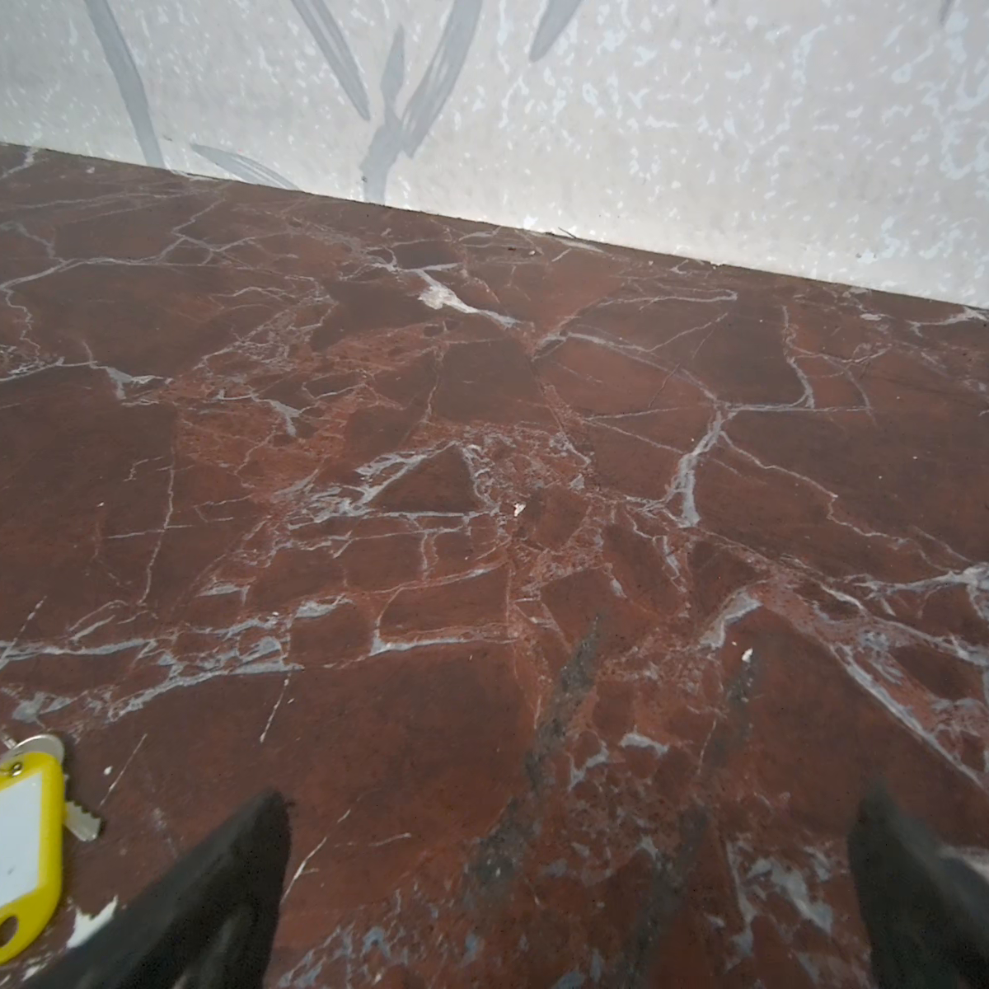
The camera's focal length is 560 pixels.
(1) Should the hand be moved left or right to match up with the yellow tag?
Solution: left
(2) Does the TCP fall short of the yellow tag after 1 centimetre along its heading?
Solution: yes
(3) In the camera's picture, would you move the gripper up or down to point at the yellow tag?
Solution: down
